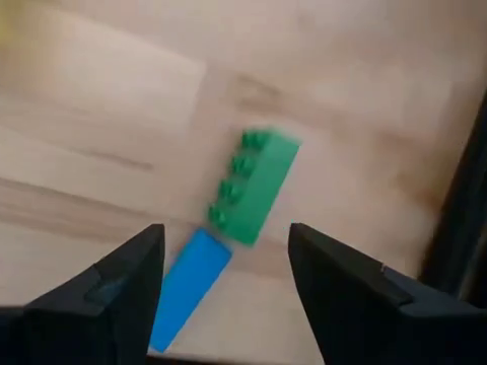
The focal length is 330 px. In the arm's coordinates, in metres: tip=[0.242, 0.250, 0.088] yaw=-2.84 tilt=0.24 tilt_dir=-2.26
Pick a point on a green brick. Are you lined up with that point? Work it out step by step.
Green brick: at (253, 188)
Spot straight below the gripper: (189, 177)
Offset right in the picture: about 0.029 m
Offset up in the picture: about 0.000 m
Picture right, in the arm's axes = (cos(yaw), sin(yaw)) = (cos(-2.84), sin(-2.84)) = (-0.955, -0.297)
Picture up, in the arm's axes = (-sin(yaw), cos(yaw)) = (0.297, -0.955)
Move = offset right * picture right + offset up * picture up = 0.029 * (-0.955, -0.297) + 0.000 * (0.297, -0.955) = (-0.028, -0.009) m
Target = tip + move = (0.242, 0.250) + (-0.028, -0.009) = (0.214, 0.241) m
Distance to move = sqrt((-0.028)^2 + (-0.009)^2) = 0.029 m
Lined up (within 0.02 m)? 0.029 >= 0.02, so no
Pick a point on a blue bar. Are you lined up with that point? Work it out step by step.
Blue bar: at (187, 284)
Spot straight below the gripper: (189, 177)
Offset right in the picture: about -0.005 m
Offset up in the picture: about -0.066 m
Picture right, in the arm's axes = (cos(yaw), sin(yaw)) = (cos(-2.84), sin(-2.84)) = (-0.955, -0.297)
Picture up, in the arm's axes = (-sin(yaw), cos(yaw)) = (0.297, -0.955)
Move = offset right * picture right + offset up * picture up = -0.005 * (-0.955, -0.297) + (-0.066) * (0.297, -0.955) = (-0.015, 0.065) m
Target = tip + move = (0.242, 0.250) + (-0.015, 0.065) = (0.227, 0.315) m
Distance to move = sqrt((-0.015)^2 + 0.065^2) = 0.067 m
Lined up (within 0.02 m)? 0.067 >= 0.02, so no
